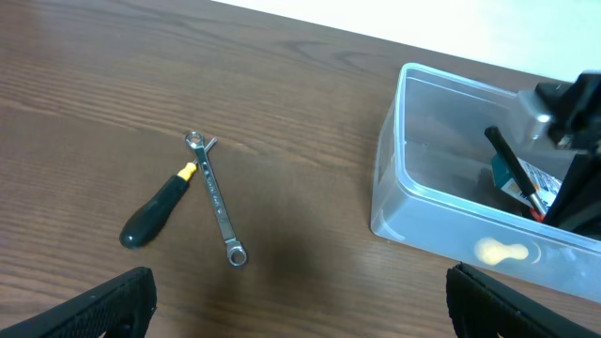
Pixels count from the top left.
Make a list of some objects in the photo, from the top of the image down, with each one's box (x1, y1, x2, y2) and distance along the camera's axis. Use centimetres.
- clear plastic bin: [371, 64, 601, 302], 22.8 cm
- silver wrench: [185, 131, 247, 267], 27.4 cm
- black yellow screwdriver: [119, 138, 217, 249], 26.0 cm

